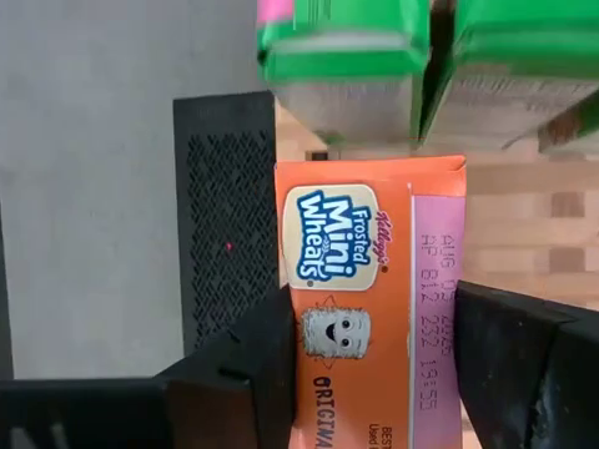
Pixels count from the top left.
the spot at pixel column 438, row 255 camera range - 0.08 meters.
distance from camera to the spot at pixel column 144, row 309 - 1.39 meters.
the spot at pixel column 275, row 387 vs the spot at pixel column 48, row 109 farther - The spot at pixel column 48, row 109.
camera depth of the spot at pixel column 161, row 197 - 1.37 meters.
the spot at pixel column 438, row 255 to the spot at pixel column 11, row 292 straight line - 1.78 meters.
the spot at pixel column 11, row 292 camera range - 1.50 meters.
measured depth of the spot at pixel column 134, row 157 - 1.39 meters.
